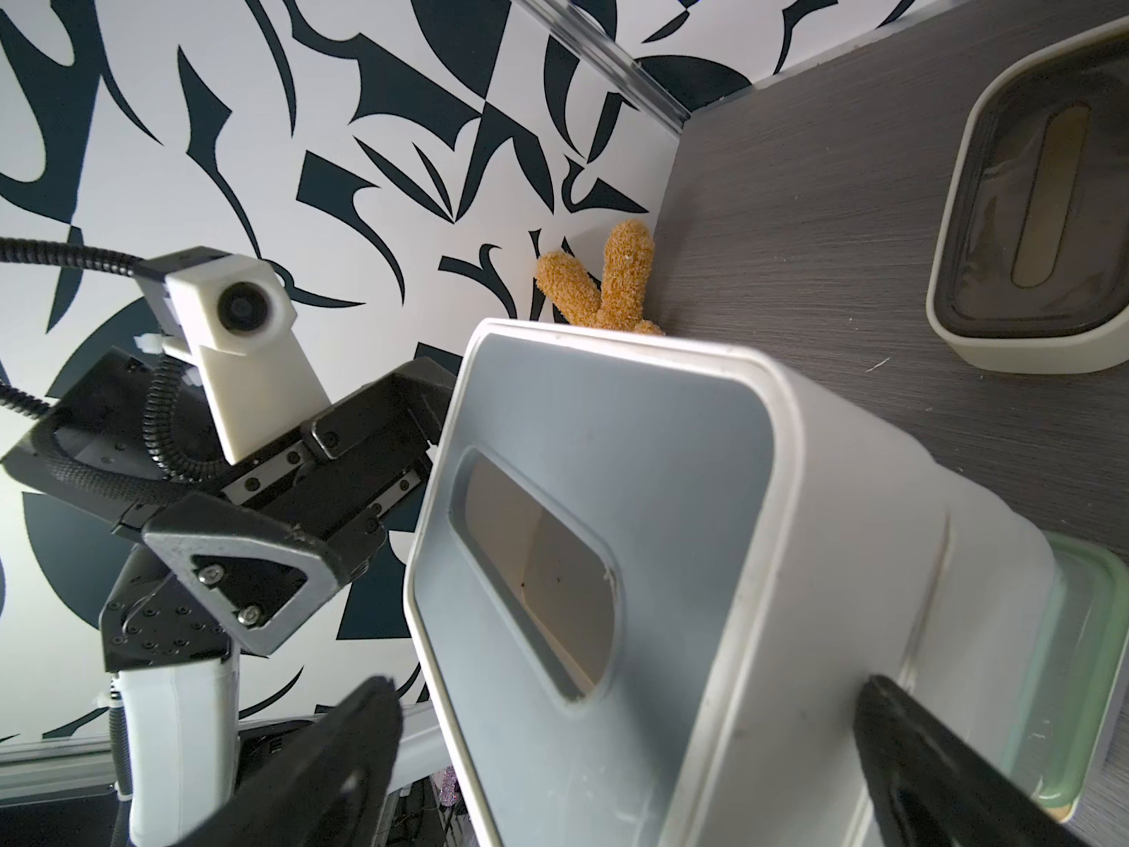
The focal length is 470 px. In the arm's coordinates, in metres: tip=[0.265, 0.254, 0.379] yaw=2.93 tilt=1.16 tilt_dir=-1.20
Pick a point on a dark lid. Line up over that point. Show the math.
Dark lid: at (1066, 198)
Where the gripper would land: (636, 698)
Gap right in the picture ≈ 0.079 m
Gap up in the picture ≈ 0.256 m
Picture right, in the arm's axes = (cos(yaw), sin(yaw)) = (cos(2.93), sin(2.93)) = (-0.978, 0.210)
Picture up, in the arm's axes = (-sin(yaw), cos(yaw)) = (-0.210, -0.978)
Move = gap right × picture right + gap up × picture up = 0.079 × (-0.978, 0.210) + 0.256 × (-0.210, -0.978) = (-0.131, -0.234) m
New position = tip + move = (0.265, 0.254) + (-0.131, -0.234) = (0.134, 0.020) m
Length of the move = √((-0.131)² + (-0.234)²) = 0.268 m
Lined up before moving (within 0.02 m)? 0.268 ≥ 0.02, so no
